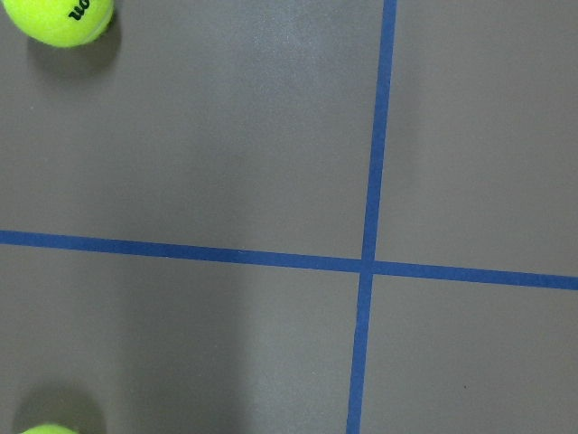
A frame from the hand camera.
The point at <21, 372> lies at roughly thirty-one centimetres from the camera.
The z-distance from the camera to the point at <188, 108> is thirty-one centimetres.
The estimated distance from the point at <290, 296> to the point at <8, 276> is twenty-one centimetres.
The direct distance between the point at <463, 396> and the point at <201, 265> works out to twenty-two centimetres.
The actual distance between the point at <188, 108> and the point at <21, 372> is close to twenty-three centimetres.
The distance between the lens and the point at <290, 296> is thirty-one centimetres.
